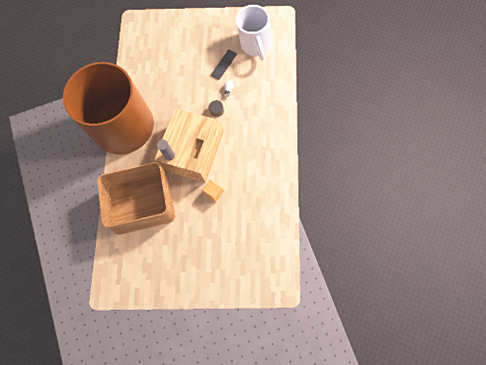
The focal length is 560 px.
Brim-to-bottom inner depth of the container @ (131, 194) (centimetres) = 7.0
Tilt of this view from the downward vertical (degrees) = 18
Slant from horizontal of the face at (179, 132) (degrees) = 0
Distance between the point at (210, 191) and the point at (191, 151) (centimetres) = 8.8
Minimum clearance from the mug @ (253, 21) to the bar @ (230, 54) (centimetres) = 1.7
